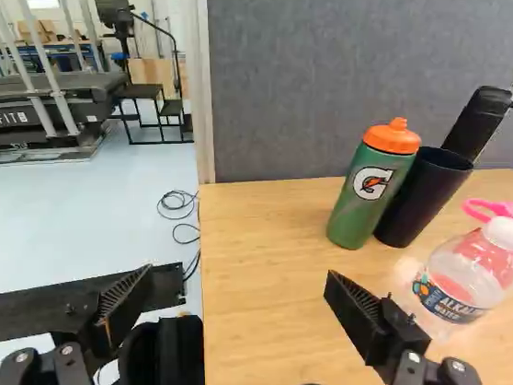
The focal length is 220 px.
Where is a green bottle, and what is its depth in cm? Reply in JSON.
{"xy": [384, 157], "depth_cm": 30.0}
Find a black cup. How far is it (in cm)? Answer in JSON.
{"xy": [438, 172], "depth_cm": 31.6}
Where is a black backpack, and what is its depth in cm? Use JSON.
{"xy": [162, 353], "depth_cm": 52.8}
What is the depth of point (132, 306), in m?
0.147
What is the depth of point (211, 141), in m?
0.504
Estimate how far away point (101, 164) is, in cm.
215.9
